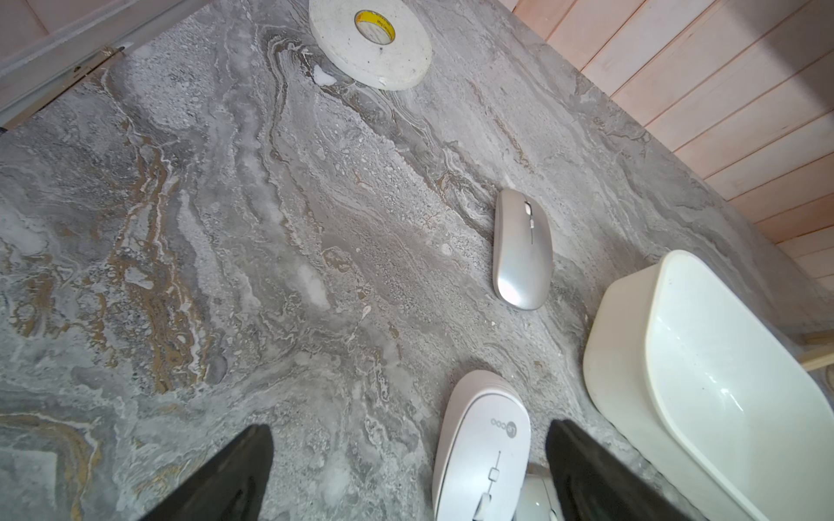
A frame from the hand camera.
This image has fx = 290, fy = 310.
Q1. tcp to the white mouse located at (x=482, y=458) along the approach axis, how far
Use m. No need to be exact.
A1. Approx. 0.05 m

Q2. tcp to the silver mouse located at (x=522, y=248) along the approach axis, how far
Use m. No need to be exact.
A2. Approx. 0.16 m

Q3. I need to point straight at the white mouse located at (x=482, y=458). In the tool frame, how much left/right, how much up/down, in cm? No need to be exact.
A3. 4 cm to the right; 9 cm down

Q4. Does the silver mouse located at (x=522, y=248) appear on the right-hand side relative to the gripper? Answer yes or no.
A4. Yes

